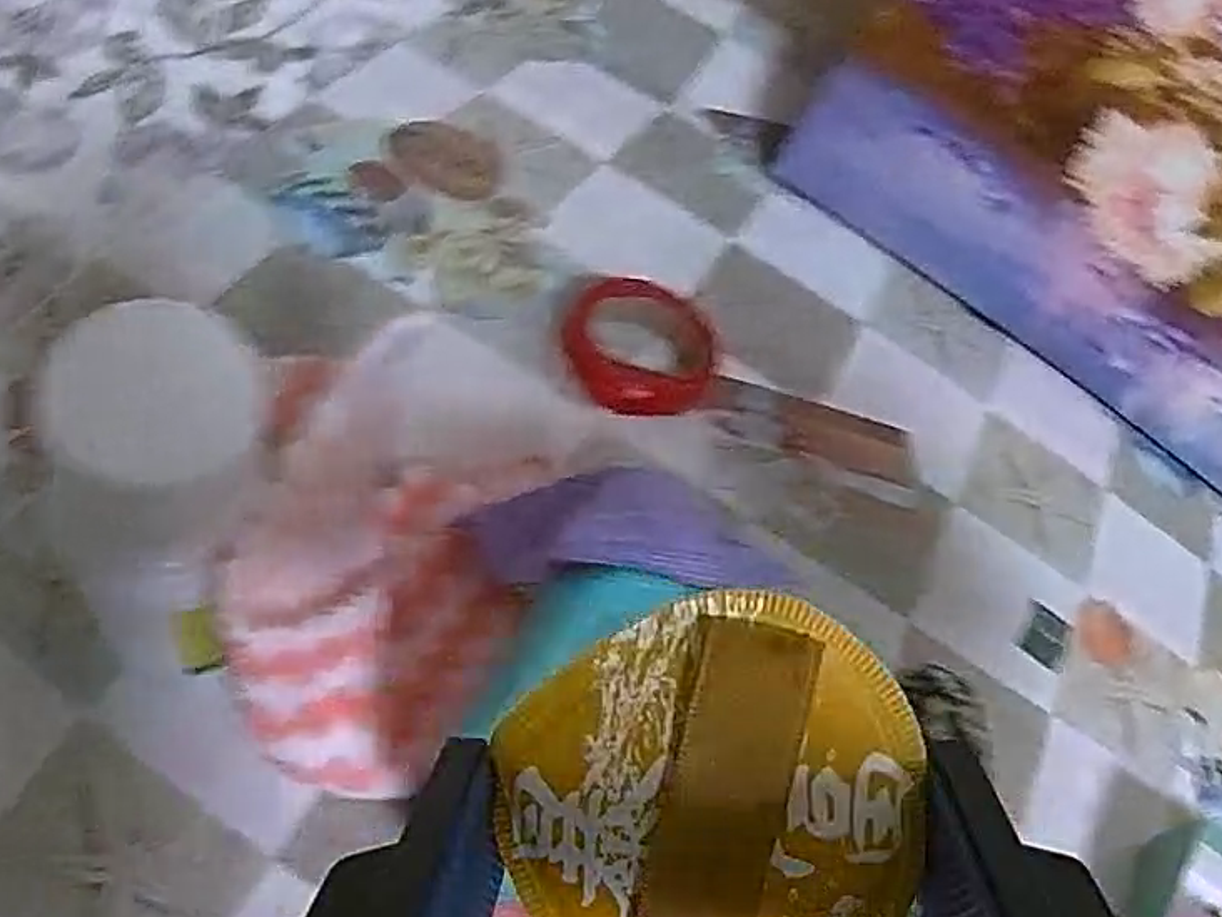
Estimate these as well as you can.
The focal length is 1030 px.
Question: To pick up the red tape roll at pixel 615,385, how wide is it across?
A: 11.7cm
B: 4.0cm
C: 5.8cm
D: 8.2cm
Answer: C: 5.8cm

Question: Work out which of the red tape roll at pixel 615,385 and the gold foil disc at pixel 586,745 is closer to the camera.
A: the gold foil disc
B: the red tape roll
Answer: A: the gold foil disc

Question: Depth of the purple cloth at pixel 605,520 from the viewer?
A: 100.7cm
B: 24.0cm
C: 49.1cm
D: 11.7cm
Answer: B: 24.0cm

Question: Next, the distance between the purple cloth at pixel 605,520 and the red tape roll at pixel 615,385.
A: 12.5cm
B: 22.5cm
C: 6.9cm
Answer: A: 12.5cm

